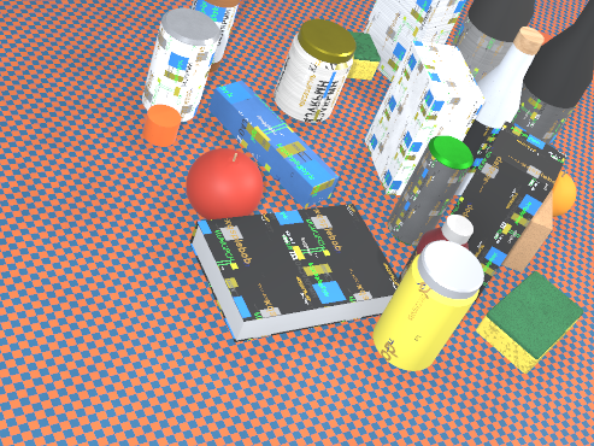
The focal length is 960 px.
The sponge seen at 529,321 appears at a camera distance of 104 centimeters.
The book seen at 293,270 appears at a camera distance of 99 centimeters.
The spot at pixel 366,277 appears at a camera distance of 101 centimeters.
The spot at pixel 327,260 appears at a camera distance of 101 centimeters.
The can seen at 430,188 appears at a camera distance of 105 centimeters.
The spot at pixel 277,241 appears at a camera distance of 101 centimeters.
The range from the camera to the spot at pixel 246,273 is 96 centimeters.
